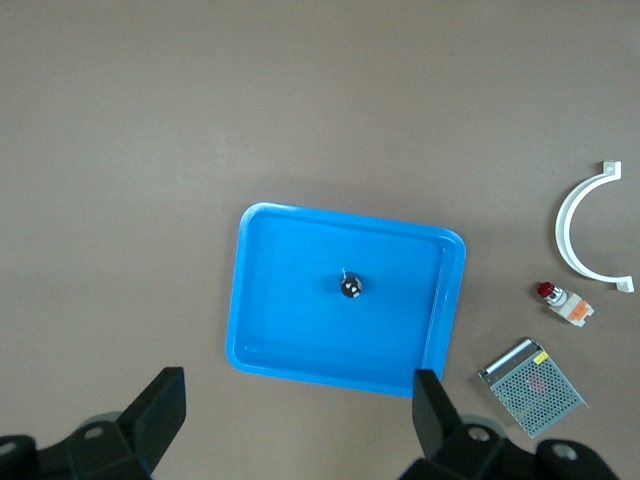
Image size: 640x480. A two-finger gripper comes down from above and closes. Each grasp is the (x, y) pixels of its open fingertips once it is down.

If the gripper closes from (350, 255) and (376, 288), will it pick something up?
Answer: No

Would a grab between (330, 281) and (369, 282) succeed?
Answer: Yes

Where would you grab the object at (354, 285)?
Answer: [[334, 286], [365, 279]]

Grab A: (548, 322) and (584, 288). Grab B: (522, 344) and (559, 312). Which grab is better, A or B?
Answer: A

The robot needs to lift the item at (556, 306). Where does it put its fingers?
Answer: [[548, 316], [572, 285]]

